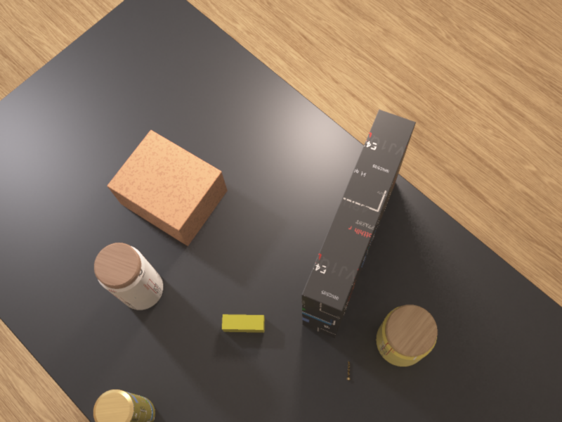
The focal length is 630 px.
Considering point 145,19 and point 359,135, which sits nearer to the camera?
point 145,19

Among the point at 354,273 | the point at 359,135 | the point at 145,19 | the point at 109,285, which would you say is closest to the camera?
the point at 354,273

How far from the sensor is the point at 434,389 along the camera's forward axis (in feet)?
3.102

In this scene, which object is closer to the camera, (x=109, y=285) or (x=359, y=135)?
(x=109, y=285)

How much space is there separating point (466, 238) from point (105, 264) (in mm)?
565

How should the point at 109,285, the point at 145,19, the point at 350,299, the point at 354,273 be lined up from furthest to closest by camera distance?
the point at 145,19
the point at 350,299
the point at 109,285
the point at 354,273

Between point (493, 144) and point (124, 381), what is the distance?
4.398 ft

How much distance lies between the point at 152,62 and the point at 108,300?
44.4 centimetres

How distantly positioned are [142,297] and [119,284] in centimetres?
8.4

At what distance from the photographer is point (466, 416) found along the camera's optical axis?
93.0cm

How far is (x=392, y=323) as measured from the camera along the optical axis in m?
0.878

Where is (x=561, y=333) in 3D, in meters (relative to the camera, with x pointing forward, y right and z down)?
(0.967, 0.429, 0.187)

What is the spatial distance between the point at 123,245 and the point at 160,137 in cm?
21.5

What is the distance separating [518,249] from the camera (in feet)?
5.789

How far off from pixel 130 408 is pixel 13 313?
1.020ft

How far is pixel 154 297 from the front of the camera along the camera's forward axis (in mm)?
976

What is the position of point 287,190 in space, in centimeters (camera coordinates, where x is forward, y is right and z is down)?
(106.5, 1.1, -3.5)

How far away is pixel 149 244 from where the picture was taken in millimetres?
1041

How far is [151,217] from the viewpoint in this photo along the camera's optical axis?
100.5 cm

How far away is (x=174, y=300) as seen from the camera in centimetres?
100.7

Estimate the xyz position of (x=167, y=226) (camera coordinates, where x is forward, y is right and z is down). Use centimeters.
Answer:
(98.4, -17.7, 2.4)

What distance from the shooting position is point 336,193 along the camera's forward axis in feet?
3.479

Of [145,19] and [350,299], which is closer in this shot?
[350,299]
